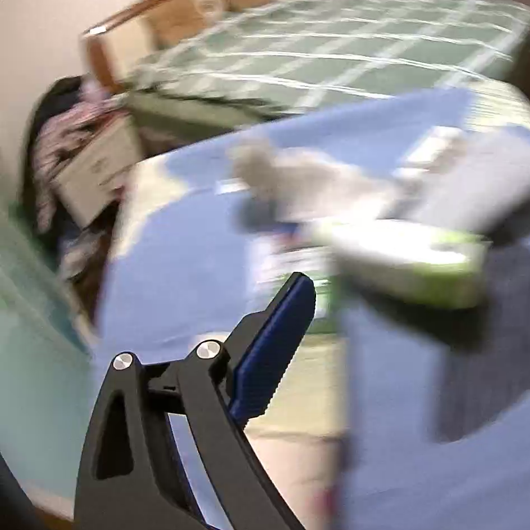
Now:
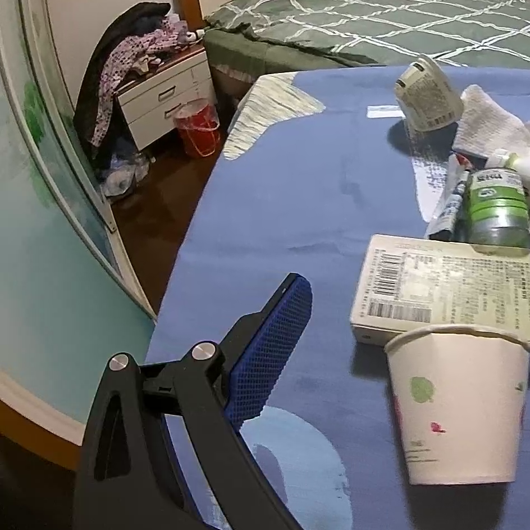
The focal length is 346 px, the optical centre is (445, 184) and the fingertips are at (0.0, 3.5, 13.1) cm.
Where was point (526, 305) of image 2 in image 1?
[326, 398]
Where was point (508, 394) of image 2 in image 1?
[297, 485]
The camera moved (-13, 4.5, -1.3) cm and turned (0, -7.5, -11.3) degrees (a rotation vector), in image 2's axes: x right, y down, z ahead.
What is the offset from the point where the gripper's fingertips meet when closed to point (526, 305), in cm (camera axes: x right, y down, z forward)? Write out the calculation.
Match in image 1: (326, 398)
Lens distortion: too large to triangulate
Estimated depth ≈ 20.8 cm
Right of the camera ≈ 5.2 cm
Down from the camera ≈ 7.8 cm
Offset = (right, down, depth) − fingertips = (5.2, 7.8, 20.8) − (0.0, 3.5, 13.1) = (5.2, 4.3, 7.7) cm
Between the fingers? no
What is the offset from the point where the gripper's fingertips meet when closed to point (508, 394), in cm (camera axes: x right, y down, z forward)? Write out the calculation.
Match in image 1: (297, 485)
Lens distortion: too large to triangulate
Estimated depth ≈ 14.9 cm
Right of the camera ≈ 3.2 cm
Down from the camera ≈ 10.6 cm
Offset = (right, down, depth) − fingertips = (3.2, 10.6, 14.9) − (0.0, 3.5, 13.1) = (3.2, 7.1, 1.8) cm
Between the fingers? no
